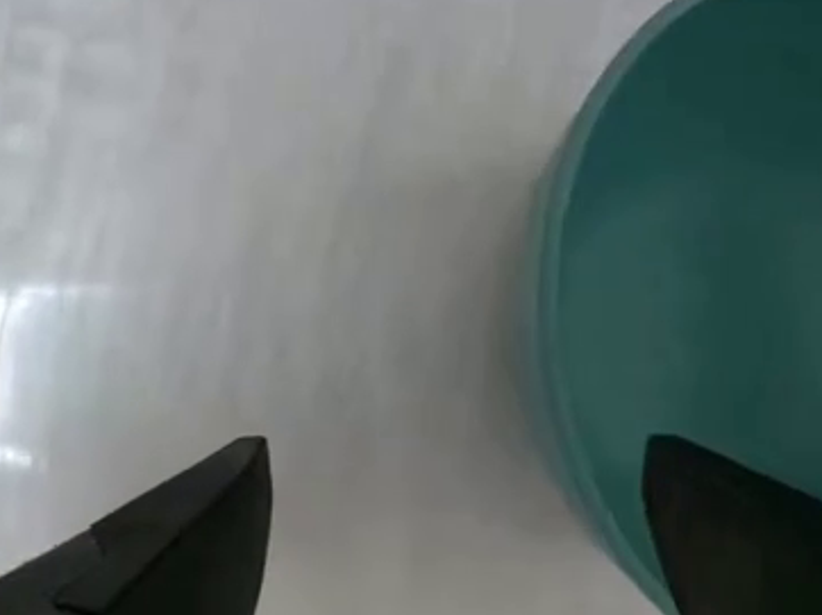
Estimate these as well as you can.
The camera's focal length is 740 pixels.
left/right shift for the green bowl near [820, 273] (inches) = right 4.3
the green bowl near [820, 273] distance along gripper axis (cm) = 10.2
